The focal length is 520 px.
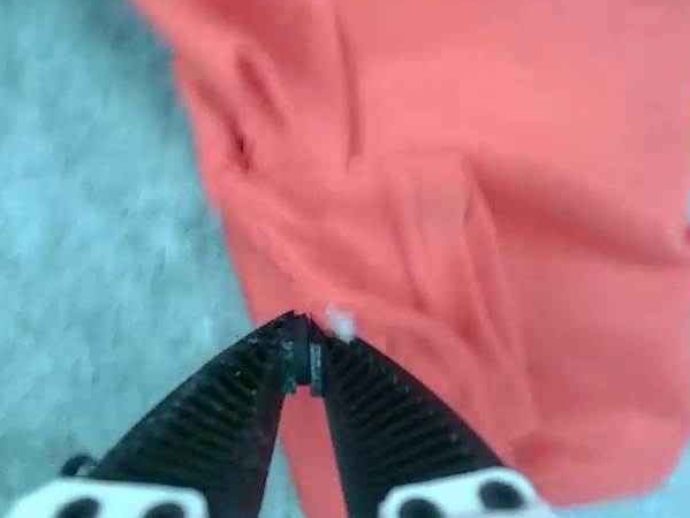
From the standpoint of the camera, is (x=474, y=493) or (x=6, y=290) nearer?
(x=474, y=493)

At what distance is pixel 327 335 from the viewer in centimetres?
12.6

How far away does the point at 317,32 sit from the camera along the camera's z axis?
0.418ft

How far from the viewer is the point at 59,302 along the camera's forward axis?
0.15 metres

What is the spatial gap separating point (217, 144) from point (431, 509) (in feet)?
0.32

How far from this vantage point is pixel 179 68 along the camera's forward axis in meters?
0.13

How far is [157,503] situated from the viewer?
7.2 centimetres

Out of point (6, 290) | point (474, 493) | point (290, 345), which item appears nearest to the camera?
point (474, 493)

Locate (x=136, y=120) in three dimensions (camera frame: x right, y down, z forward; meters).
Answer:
(-0.054, -0.036, 0.135)

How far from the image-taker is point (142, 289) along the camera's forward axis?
15.5 centimetres

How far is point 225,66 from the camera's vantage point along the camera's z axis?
12.6 centimetres

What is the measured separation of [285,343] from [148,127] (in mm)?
67

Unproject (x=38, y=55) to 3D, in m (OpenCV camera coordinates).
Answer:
(-0.074, -0.049, 0.125)

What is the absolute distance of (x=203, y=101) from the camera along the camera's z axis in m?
0.13

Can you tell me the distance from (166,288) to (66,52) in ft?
0.22

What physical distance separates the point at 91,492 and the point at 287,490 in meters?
0.14

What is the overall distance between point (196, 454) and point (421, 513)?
0.04 m

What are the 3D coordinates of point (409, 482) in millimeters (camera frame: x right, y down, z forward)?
(10, 35, 82)

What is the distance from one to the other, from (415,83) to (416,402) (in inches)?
3.25

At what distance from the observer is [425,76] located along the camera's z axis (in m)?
0.14

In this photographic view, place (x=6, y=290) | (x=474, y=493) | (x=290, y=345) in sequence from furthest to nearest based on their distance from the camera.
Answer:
1. (x=6, y=290)
2. (x=290, y=345)
3. (x=474, y=493)

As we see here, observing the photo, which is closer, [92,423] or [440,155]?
[440,155]
